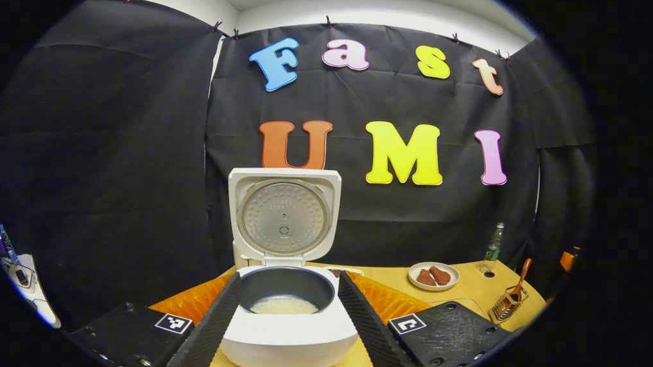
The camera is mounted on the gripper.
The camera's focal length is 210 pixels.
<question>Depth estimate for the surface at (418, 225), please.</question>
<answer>82.9 centimeters</answer>
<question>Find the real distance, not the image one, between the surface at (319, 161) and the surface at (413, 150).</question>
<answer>41.8 centimeters</answer>
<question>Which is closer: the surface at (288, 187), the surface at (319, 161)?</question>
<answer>The surface at (288, 187)</answer>
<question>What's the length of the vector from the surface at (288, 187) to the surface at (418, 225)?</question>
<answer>68.3 centimeters</answer>
